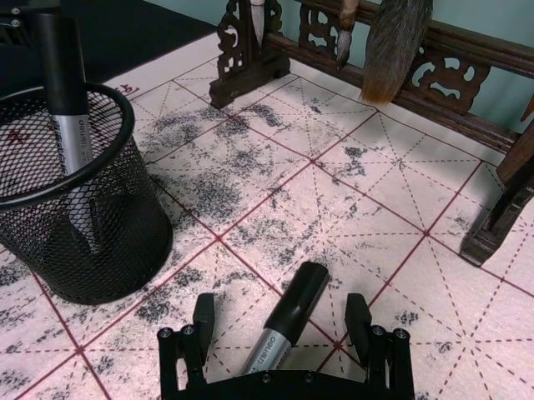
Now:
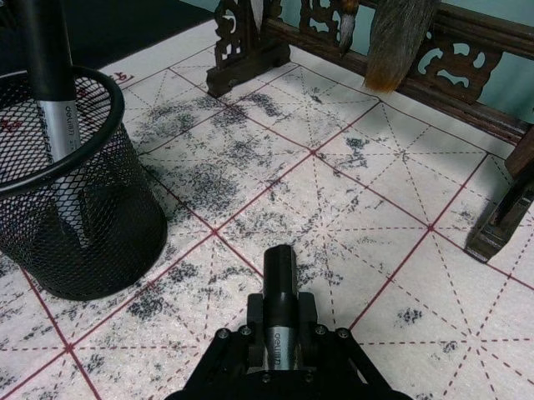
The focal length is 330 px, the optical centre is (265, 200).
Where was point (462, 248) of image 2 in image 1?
[457, 253]
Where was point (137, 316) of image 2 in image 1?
[144, 319]
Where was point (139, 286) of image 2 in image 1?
[147, 290]
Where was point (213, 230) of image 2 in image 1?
[217, 236]
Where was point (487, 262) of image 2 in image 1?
[481, 266]
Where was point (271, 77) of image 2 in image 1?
[272, 89]
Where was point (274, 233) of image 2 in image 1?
[276, 239]
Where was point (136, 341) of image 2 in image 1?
[144, 343]
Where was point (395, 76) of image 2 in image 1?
[390, 88]
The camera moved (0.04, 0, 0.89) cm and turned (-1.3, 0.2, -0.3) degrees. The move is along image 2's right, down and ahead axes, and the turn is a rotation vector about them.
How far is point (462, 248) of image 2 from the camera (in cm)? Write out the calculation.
Match in image 1: (457, 253)
Lens distortion: small
Without the rotation = (457, 253) rotated by (1.3, -0.2, 0.3) degrees = (455, 246)
Shift in x = 455 − 462 = -7 px, too small to triangulate
Depth by eye ≈ 20.3 cm
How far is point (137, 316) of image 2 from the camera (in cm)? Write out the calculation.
Match in image 1: (144, 319)
Lens distortion: small
Without the rotation = (144, 319) rotated by (1.3, -0.2, 0.3) degrees = (143, 310)
Shift in x = 143 − 137 = 6 px, too small to triangulate
Depth by eye ≈ 18.1 cm
